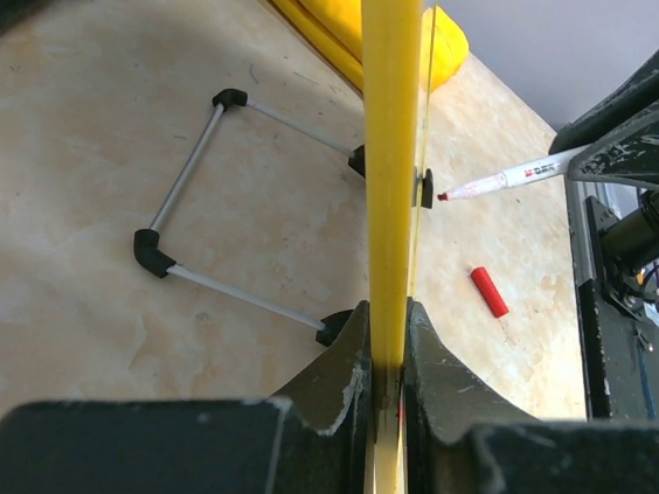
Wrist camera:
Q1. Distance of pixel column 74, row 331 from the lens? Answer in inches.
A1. ~8.6 in

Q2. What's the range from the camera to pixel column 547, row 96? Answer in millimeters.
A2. ~794 mm

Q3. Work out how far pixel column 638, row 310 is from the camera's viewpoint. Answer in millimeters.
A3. ~520 mm

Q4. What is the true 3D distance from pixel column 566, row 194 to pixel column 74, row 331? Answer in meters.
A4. ~0.595 m

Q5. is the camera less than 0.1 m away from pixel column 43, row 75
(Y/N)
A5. N

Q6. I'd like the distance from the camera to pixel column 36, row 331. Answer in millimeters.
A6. ~210 mm

